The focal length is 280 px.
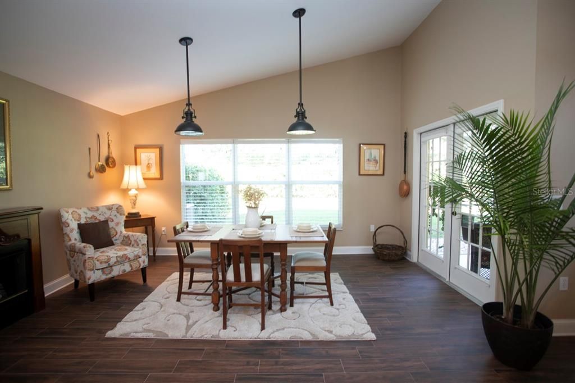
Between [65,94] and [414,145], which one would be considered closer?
[65,94]

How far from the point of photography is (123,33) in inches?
107

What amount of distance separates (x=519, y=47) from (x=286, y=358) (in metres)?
3.26

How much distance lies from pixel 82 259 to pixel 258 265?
201 cm

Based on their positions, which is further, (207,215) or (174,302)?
(207,215)

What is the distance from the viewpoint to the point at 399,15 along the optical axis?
3.72 m

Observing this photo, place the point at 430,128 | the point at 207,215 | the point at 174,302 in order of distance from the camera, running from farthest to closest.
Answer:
the point at 207,215 → the point at 430,128 → the point at 174,302

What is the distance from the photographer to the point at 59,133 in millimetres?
3545

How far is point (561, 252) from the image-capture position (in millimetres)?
2172

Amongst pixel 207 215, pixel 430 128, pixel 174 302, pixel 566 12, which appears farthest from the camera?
pixel 207 215

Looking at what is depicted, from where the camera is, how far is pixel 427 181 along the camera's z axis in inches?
168

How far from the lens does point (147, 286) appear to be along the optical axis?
11.9ft

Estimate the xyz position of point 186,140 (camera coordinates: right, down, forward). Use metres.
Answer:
(-1.73, -0.87, 4.86)

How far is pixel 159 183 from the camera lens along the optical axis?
16.2 ft

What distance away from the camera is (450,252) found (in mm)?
3629

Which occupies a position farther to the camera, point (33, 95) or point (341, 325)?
point (33, 95)

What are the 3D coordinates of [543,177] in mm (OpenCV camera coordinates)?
(2094, -117, 2316)

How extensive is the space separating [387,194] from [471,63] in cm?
238

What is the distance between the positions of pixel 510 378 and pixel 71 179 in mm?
4956

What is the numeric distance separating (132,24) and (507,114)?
11.6 ft

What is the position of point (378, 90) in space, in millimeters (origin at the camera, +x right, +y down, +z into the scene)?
(1569, -1734, 4867)

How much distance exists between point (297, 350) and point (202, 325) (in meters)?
0.96

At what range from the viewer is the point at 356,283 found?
144 inches
